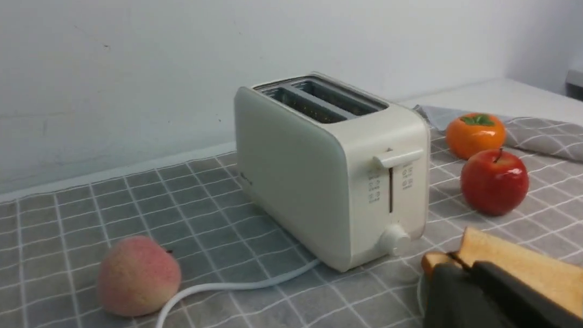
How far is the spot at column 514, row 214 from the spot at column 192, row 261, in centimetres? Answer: Close to 38.4 cm.
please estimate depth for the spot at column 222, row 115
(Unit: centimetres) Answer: 81.3 cm or so.
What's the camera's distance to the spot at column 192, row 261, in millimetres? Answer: Its depth is about 515 mm.
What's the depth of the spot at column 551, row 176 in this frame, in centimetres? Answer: 68.9 cm.
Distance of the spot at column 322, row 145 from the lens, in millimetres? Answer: The camera is 450 mm from the spot at column 322, row 145.
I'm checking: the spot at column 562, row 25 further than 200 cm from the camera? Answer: no
